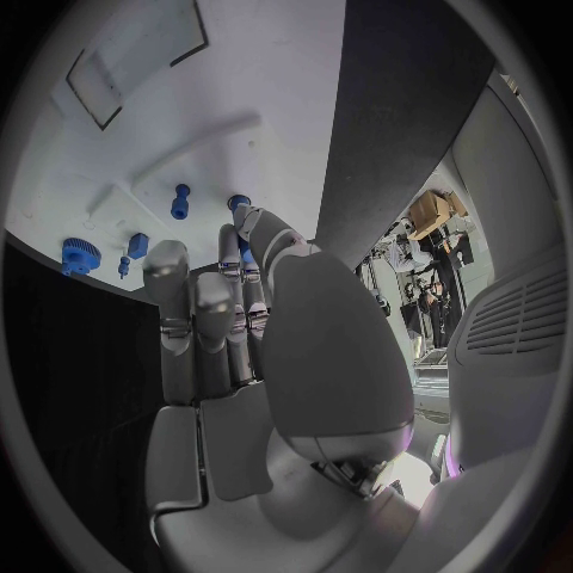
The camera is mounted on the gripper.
1. The spot at pixel <414, 334> and the spot at pixel <325, 219>: which one is nearer to the camera?
The spot at pixel <325, 219> is in front.
2. Which is farther away in this picture, the spot at pixel <209, 142> or the spot at pixel <191, 209>?
The more distant is the spot at pixel <191, 209>.
3. What's the camera's distance to the spot at pixel <320, 109>?
Close to 7.9 cm.
